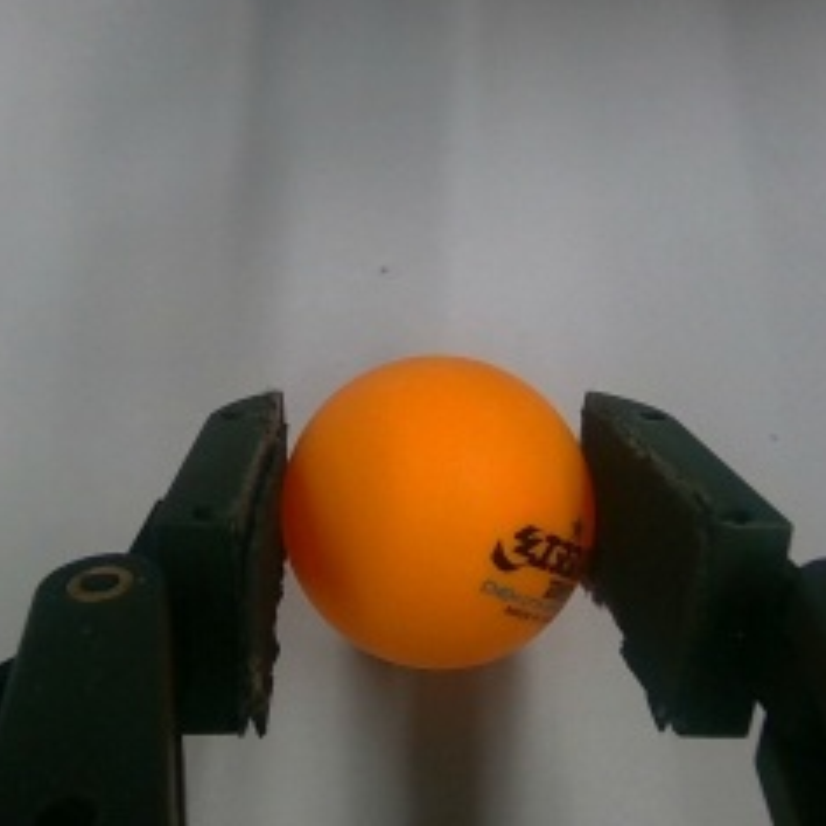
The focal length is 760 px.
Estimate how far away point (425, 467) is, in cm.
7.9
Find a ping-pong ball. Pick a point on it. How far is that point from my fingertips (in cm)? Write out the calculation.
Where the fingertips would meet: pixel (432, 456), depth ≈ 11.4 cm
Ping-pong ball: pixel (435, 502), depth ≈ 7.7 cm
Forward = object depth - fingertip depth = 7.7 - 11.4 = -3.7 cm
Right of the fingertips ≈ -0.3 cm
Down from the fingertips ≈ 0.2 cm
Total distance = sqrt(forward^2 + right^2 + down^2) = sqrt((-3.7)^2 + (-0.3)^2 + 0.2^2) = 3.7 cm
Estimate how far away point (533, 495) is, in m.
0.08
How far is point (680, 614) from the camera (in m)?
0.07
